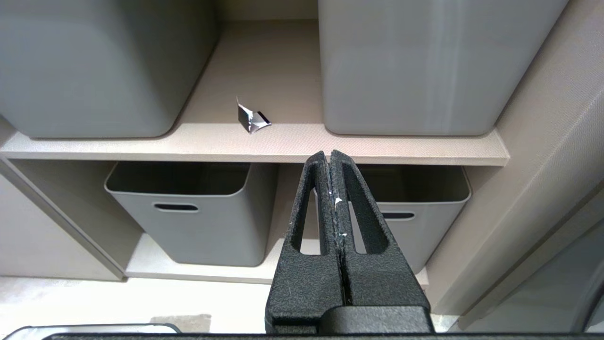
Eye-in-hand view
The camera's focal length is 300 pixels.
distance camera to the surface at (585,96)	0.28 m
distance camera to the surface at (573,266)	0.38 m
the surface at (520,228) z-depth	0.42 m
the surface at (130,169) or the surface at (56,41) nearer camera	the surface at (56,41)
distant one of the surface at (272,187), the surface at (182,108)	the surface at (272,187)
direct distance the surface at (56,41)–the surface at (520,228)	0.61 m
